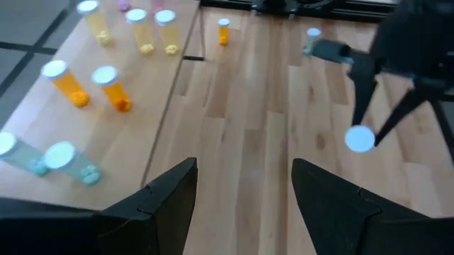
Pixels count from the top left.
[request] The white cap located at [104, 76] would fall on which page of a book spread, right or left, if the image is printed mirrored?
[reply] right
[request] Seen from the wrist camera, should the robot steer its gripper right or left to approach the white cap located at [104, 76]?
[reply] left
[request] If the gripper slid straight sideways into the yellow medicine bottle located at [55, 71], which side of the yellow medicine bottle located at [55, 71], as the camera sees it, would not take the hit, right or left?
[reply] left
